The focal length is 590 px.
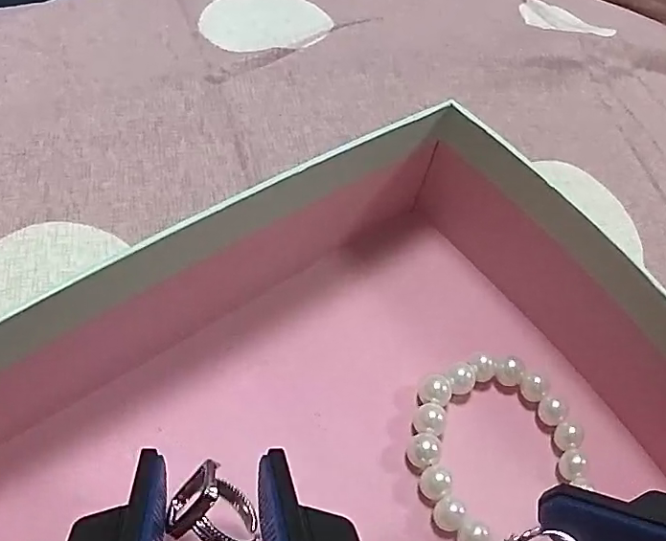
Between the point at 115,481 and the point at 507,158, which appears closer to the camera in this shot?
the point at 115,481

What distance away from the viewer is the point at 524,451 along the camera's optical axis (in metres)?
0.16

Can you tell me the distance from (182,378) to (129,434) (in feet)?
0.07

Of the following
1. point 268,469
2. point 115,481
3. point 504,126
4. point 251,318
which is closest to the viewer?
point 268,469

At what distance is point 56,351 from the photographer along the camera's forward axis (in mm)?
121

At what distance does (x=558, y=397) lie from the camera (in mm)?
175

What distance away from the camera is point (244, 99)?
23.5 centimetres

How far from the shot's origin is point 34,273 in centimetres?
16.2

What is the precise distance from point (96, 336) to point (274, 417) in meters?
0.05

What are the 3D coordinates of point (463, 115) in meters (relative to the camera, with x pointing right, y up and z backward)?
(0.041, 0.047, -0.175)

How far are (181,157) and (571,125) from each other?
0.611ft

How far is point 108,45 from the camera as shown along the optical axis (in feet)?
0.81

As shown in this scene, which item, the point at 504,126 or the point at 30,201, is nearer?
the point at 30,201

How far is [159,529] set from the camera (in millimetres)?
97

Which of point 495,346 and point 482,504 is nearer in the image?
point 482,504

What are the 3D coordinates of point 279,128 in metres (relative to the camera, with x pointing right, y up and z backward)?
(-0.020, 0.056, -0.226)

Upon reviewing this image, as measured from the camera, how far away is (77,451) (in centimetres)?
13.4

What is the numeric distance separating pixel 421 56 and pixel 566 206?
149mm

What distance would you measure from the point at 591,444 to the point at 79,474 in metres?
0.15

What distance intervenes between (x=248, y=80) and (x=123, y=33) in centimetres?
7.3

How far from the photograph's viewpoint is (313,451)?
0.496ft

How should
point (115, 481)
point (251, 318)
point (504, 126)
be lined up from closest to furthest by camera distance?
point (115, 481) → point (251, 318) → point (504, 126)

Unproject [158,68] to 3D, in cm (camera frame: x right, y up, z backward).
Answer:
(-7.3, 9.0, -24.1)
